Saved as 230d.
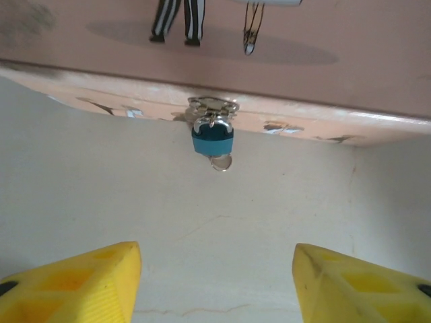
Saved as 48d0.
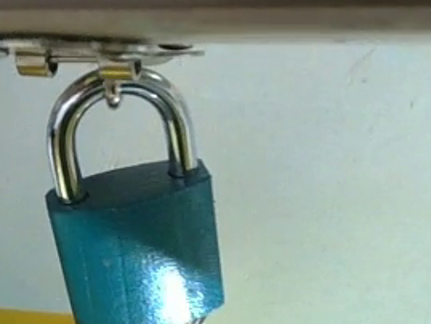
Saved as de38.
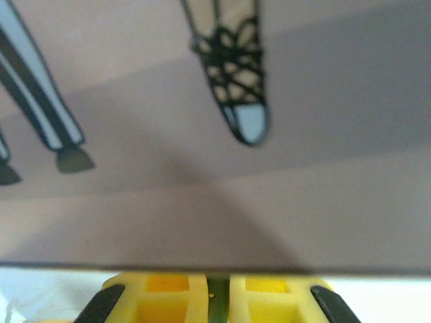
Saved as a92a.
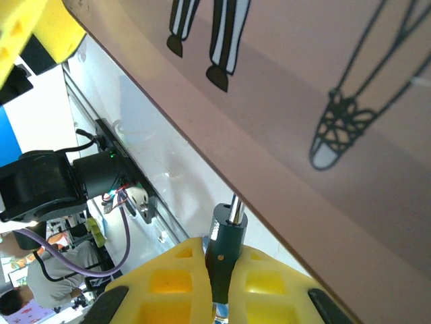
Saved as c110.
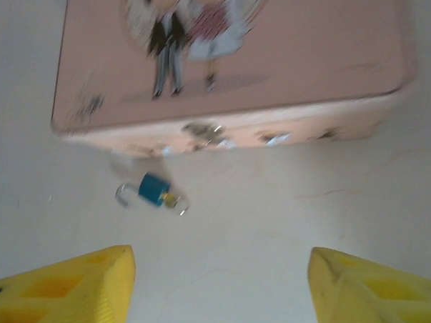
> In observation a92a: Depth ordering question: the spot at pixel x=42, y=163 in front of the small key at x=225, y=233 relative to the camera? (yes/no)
no
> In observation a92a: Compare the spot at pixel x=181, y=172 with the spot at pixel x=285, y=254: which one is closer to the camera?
spot at pixel x=285, y=254
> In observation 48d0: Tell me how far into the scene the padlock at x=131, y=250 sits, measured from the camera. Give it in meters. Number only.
0.09
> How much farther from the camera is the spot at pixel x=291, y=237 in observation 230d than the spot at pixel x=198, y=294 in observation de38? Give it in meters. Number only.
0.13
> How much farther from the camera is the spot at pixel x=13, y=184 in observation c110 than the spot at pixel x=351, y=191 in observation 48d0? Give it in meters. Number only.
0.20
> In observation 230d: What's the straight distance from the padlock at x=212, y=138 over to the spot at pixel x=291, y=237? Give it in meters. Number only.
0.09
